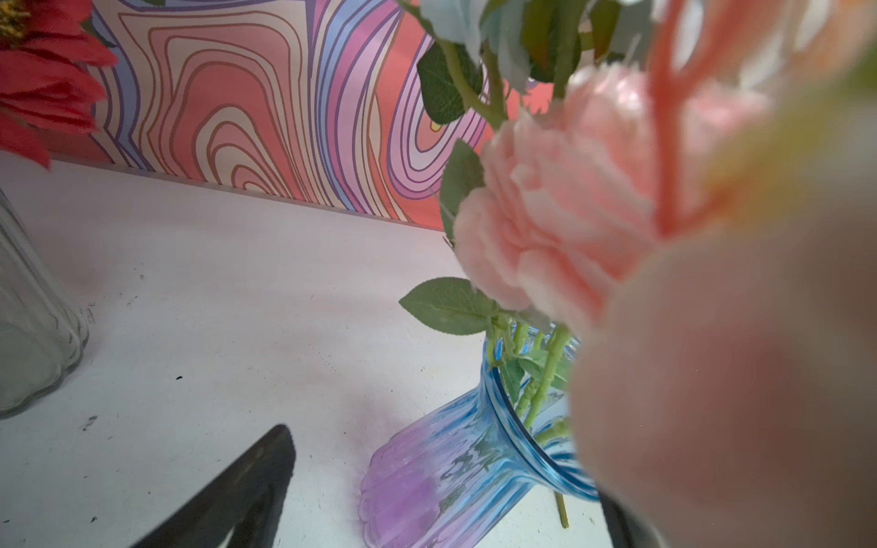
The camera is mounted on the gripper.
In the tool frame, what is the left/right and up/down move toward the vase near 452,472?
0.9 centimetres to the right, then 11.0 centimetres down.
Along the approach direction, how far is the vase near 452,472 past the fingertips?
Approximately 6.0 centimetres.
